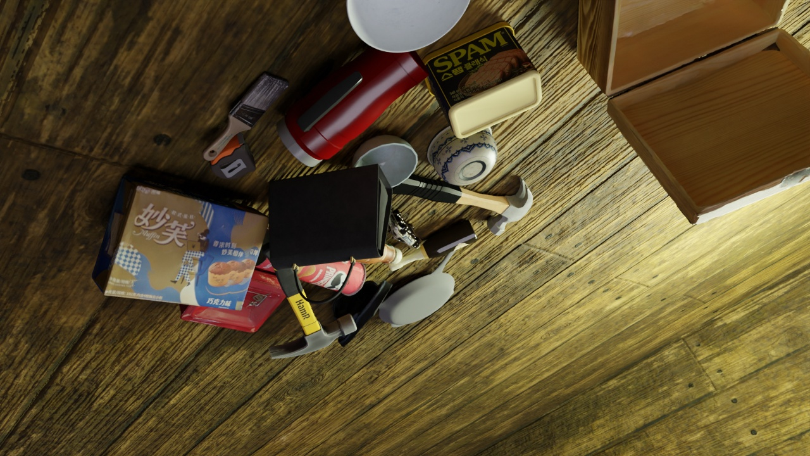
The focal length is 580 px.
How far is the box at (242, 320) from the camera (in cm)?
101.9
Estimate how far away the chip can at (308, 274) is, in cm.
104.5
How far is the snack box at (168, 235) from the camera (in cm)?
84.1
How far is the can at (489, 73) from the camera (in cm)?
78.9
